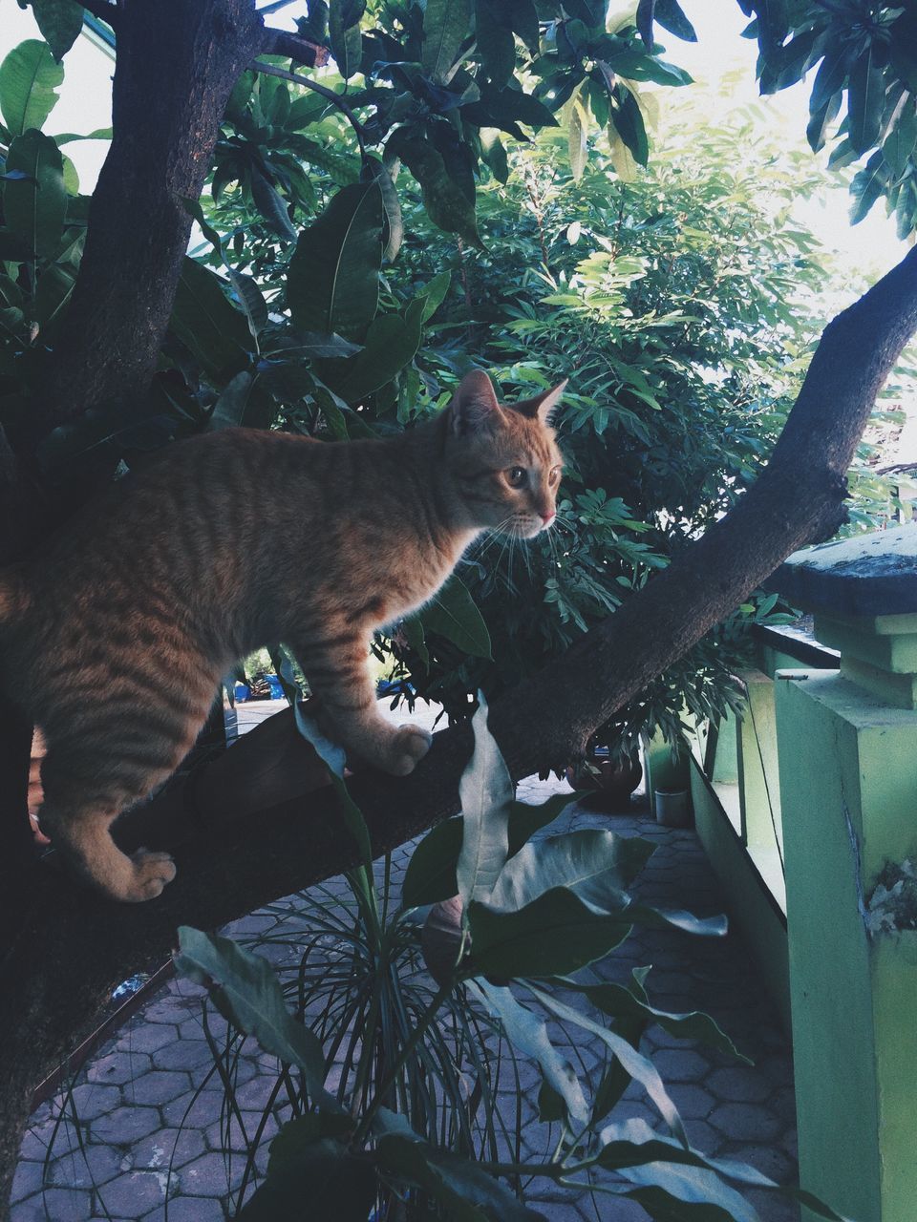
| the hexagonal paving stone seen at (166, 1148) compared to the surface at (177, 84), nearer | The surface at (177, 84) |
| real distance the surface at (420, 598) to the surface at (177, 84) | 0.89 metres |
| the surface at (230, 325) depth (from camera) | 1.98 metres |
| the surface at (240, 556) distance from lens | 2.07 metres |
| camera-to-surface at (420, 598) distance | 2.21 metres |
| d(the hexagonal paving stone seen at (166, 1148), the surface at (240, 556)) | 1.98 metres |
